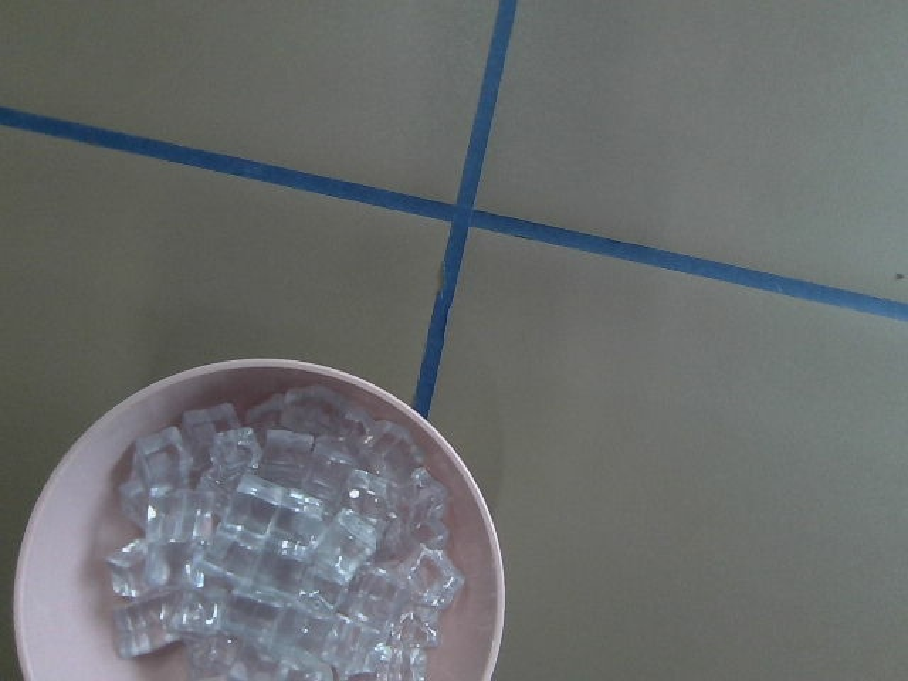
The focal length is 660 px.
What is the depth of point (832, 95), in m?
0.393
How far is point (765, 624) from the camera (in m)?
0.383
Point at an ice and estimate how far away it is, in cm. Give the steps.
Pixel: (128, 561)
Opposite edges: (126, 547), (127, 596)
Size in the image = sqrt((127 - 126)^2 + (596 - 547)^2) = 49 px
Real size: about 2.3 cm
Depth = focal length * real size / size in the image = 660 * 2.3 / 49 = 31.0 cm
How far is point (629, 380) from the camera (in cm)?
38.2
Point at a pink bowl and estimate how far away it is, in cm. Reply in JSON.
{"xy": [64, 596], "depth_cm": 29.2}
